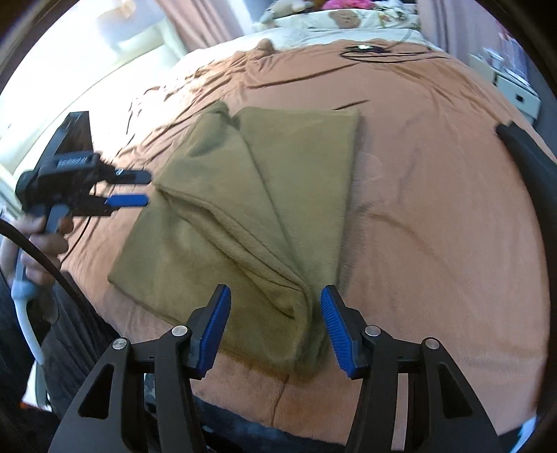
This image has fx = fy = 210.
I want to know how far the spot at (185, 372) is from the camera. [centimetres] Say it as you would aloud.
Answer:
Six centimetres
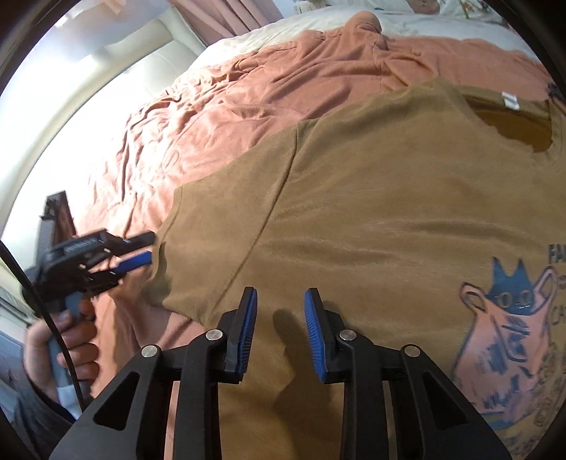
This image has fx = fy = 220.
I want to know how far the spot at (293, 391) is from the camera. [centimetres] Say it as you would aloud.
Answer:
Fourteen centimetres
